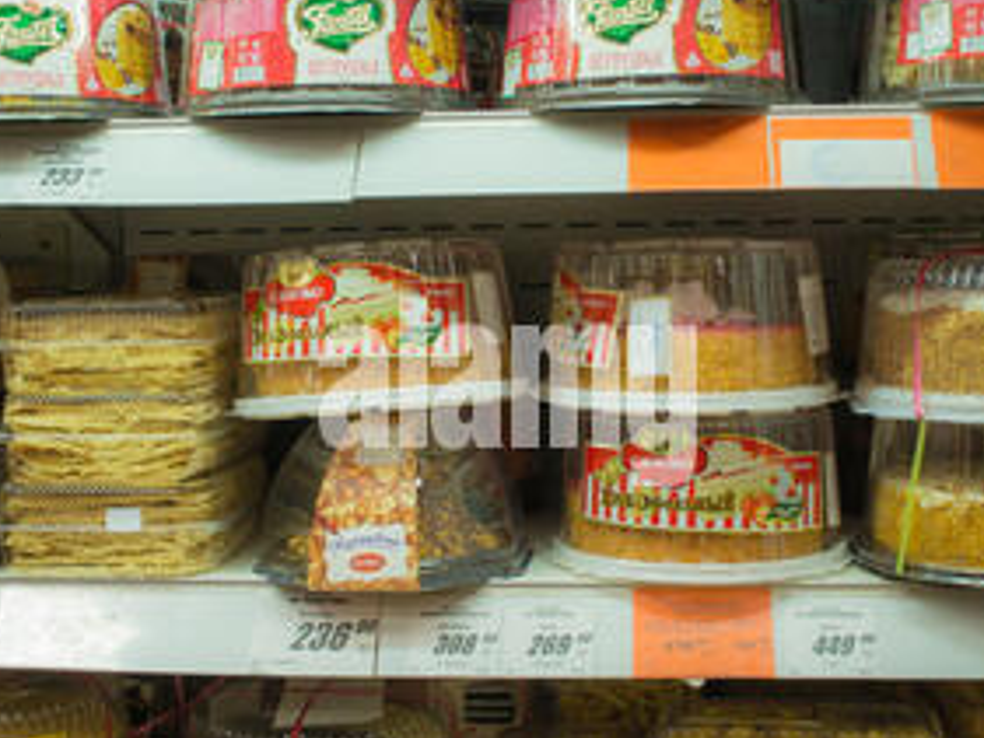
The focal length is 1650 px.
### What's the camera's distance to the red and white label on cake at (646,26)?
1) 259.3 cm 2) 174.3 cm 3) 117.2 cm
3)

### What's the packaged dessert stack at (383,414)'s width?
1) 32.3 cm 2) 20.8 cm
2)

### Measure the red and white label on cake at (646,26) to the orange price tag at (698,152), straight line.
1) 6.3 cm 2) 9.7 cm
2)

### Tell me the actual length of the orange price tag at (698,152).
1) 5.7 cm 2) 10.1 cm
2)

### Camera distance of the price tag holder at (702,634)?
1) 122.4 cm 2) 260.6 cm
1)

